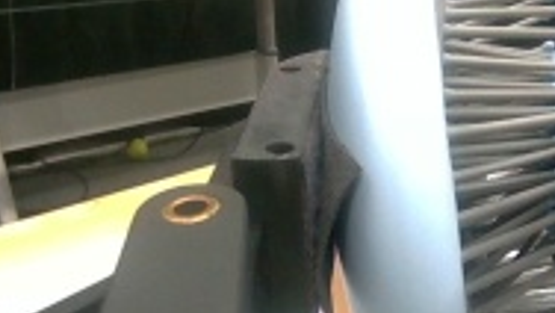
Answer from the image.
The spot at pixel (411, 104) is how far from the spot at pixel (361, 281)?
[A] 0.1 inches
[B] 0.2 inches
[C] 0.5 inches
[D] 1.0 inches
[D] 1.0 inches
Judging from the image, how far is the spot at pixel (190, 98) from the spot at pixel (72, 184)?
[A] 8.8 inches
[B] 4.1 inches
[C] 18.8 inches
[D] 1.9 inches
[C] 18.8 inches
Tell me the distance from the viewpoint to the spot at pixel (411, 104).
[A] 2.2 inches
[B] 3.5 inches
[B] 3.5 inches
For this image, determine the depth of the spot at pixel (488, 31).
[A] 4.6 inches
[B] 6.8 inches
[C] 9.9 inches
[A] 4.6 inches
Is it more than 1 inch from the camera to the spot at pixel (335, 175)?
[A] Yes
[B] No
[A] Yes
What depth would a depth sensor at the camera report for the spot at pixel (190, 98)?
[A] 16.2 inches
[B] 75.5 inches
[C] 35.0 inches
[B] 75.5 inches
